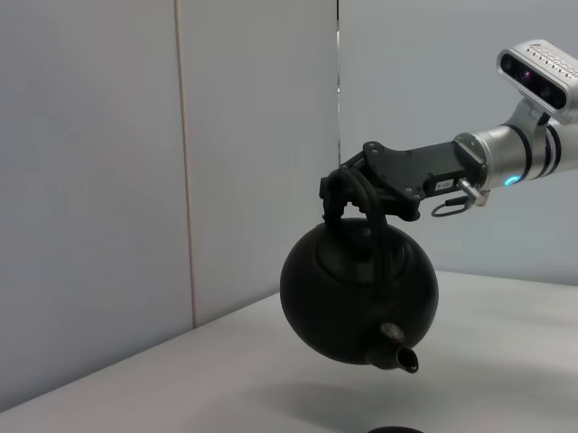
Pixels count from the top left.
**If I drew a straight line from the spot at (507, 406) to the spot at (517, 233), how long would it be in centimeters? Number only.**
47.1

**If I drew a straight line from the spot at (162, 279) to the spot at (150, 149), how long would it be in centimeters? Number only.**
15.1

**If I drew a straight line from the spot at (396, 348) to the spot at (550, 322), how long would it be in centimeters? Number only.**
38.0

**closest to cam between the spot at (574, 225) and the spot at (150, 149)?**
spot at (150, 149)

